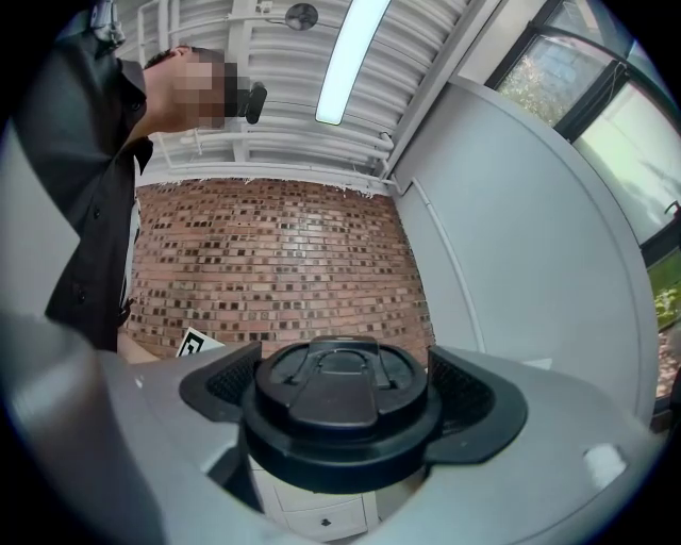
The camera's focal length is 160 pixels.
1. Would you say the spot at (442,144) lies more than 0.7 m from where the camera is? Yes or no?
yes
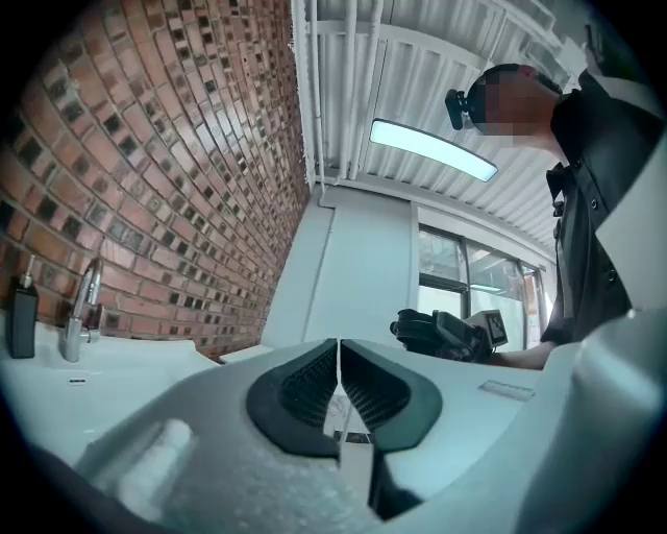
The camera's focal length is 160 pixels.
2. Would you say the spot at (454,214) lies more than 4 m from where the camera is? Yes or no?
no
